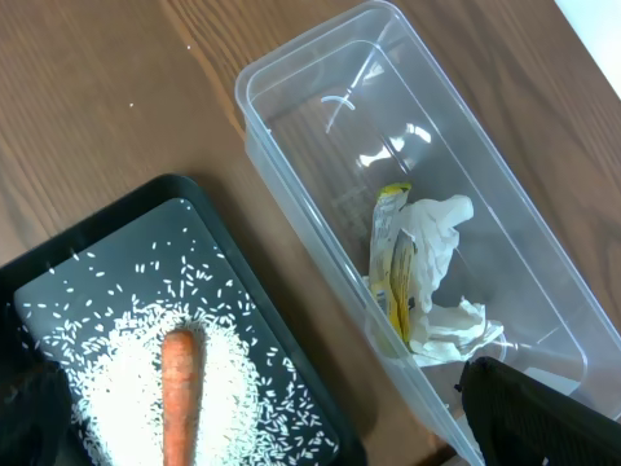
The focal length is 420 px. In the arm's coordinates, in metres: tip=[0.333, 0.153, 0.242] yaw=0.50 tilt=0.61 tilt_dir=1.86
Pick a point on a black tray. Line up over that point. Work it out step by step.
Black tray: at (73, 240)
Going straight down, the gripper lands at: (215, 318)
Error right in the picture: about -0.110 m
Error up in the picture: about 0.058 m
Picture right, in the arm's axes = (cos(yaw), sin(yaw)) = (cos(0.50), sin(0.50)) = (0.878, 0.479)
Picture up, in the arm's axes = (-sin(yaw), cos(yaw)) = (-0.479, 0.878)
Move = error right * picture right + error up * picture up = -0.110 * (0.878, 0.479) + 0.058 * (-0.479, 0.878) = (-0.124, -0.002) m
Target = tip + move = (0.333, 0.153) + (-0.124, -0.002) = (0.209, 0.151) m
Length of the move = sqrt((-0.124)^2 + (-0.002)^2) = 0.124 m
Lined up to begin with (within 0.02 m)? 0.124 >= 0.02, so no
